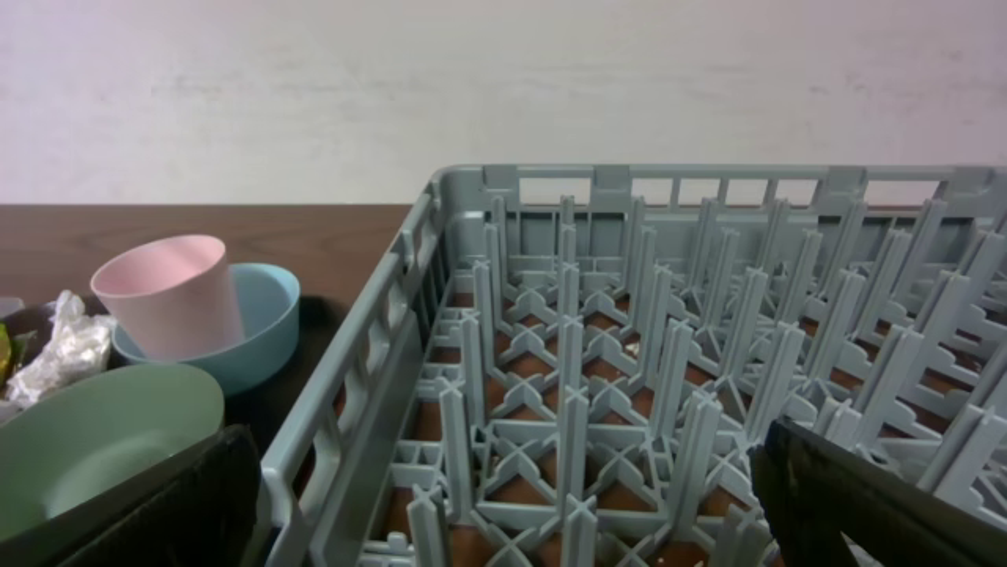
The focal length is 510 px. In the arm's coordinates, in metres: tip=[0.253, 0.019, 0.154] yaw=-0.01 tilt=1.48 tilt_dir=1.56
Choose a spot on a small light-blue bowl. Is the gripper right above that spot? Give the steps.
Small light-blue bowl: pixel (246, 363)
Spot straight below the gripper: below the image
Offset right in the image ≈ -0.176 m
Offset up in the image ≈ 0.200 m
Image right, in the arm's axes = (cos(yaw), sin(yaw)) = (cos(-0.01), sin(-0.01)) = (1.000, -0.010)
Image up, in the arm's axes = (-sin(yaw), cos(yaw)) = (0.010, 1.000)
Move = offset right · image right + offset up · image up = -0.176 · (1.000, -0.010) + 0.200 · (0.010, 1.000) = (-0.174, 0.202) m
Goal = tip + move = (0.253, 0.019) + (-0.174, 0.202) = (0.079, 0.221) m
Distance to move = √((-0.174)² + 0.202²) = 0.267 m
Lined up (within 0.02 m)? 0.267 ≥ 0.02, so no
